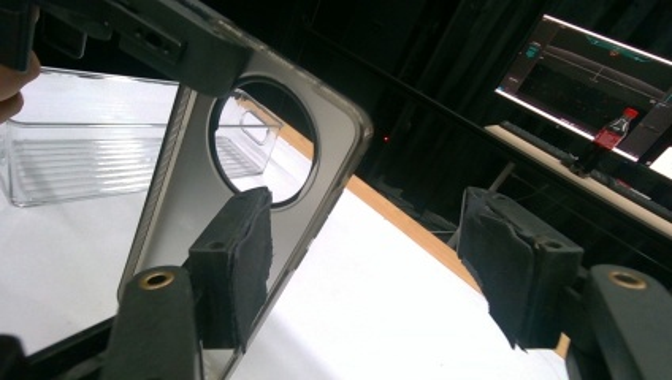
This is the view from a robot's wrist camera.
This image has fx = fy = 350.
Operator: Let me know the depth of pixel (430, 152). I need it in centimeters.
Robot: 209.4 centimeters
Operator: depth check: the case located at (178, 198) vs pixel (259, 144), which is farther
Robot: pixel (259, 144)
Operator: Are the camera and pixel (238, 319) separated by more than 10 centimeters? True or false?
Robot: false
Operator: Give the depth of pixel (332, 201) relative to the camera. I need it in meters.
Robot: 0.122 meters
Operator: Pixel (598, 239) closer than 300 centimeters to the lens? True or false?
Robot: true
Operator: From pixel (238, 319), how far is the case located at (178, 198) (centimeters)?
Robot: 9.6 centimeters
